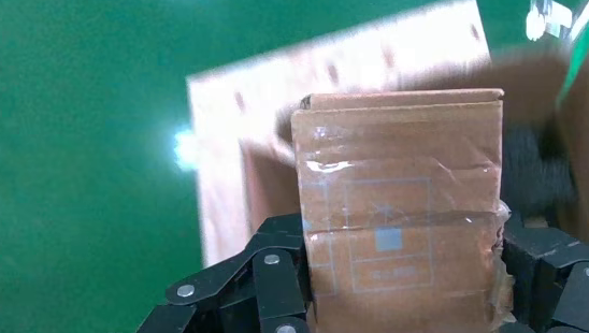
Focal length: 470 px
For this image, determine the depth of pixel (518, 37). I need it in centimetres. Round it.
49
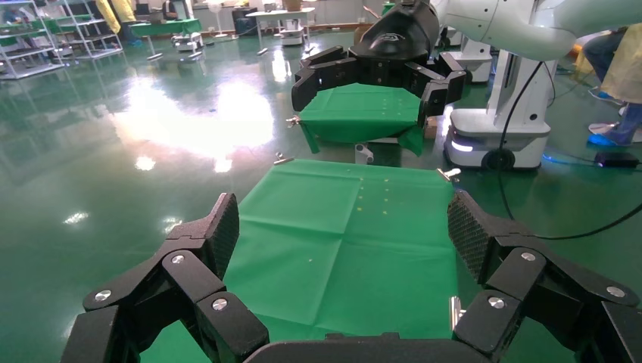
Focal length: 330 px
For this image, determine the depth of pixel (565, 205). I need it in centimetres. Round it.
141
